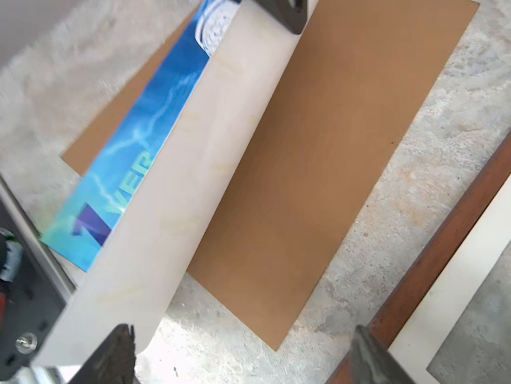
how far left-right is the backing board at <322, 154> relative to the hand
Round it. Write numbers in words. right: eight centimetres
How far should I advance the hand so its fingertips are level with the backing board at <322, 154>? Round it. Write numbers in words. twenty-two centimetres
